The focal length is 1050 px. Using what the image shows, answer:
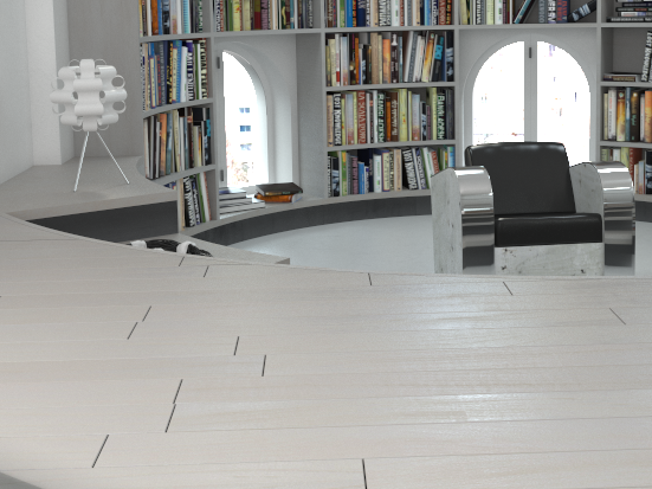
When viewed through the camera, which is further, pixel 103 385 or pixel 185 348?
pixel 185 348

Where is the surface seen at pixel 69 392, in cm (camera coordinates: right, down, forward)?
(-49, 28, 205)

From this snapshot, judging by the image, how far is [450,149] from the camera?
23.2 ft

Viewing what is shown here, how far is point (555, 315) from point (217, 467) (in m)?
1.04

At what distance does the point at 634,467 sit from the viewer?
1.66 meters

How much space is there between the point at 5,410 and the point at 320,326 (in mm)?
731

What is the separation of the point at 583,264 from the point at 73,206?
7.58 feet

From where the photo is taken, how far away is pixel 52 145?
4985mm

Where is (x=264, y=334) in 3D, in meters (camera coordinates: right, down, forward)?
(-0.14, 0.20, 2.36)

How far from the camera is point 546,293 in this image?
8.63 feet

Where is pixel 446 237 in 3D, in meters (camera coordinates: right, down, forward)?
(0.58, -0.04, 5.08)

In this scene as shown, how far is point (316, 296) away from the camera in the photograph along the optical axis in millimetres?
2653

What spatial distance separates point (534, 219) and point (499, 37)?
276 centimetres

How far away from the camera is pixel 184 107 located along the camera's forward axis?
596 cm

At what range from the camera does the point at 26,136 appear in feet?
16.0

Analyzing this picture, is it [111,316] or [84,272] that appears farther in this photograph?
[84,272]

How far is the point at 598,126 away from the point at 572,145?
1020 inches

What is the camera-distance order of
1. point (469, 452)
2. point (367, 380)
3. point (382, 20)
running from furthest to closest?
point (382, 20), point (367, 380), point (469, 452)

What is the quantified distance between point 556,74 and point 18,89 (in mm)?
28384

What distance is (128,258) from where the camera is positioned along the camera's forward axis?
122 inches

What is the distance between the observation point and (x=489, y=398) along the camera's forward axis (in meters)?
1.96

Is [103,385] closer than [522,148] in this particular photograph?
Yes

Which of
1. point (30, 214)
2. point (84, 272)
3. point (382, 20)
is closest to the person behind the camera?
point (84, 272)
